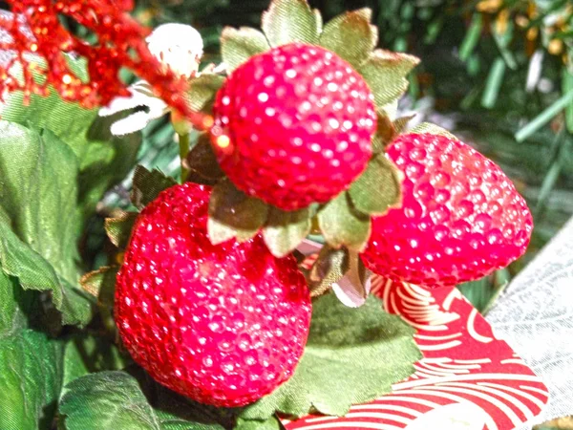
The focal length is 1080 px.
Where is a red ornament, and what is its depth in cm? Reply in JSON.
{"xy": [209, 305], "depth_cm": 14.1}
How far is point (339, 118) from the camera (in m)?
0.13
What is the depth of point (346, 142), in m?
0.13
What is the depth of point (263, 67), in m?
0.13
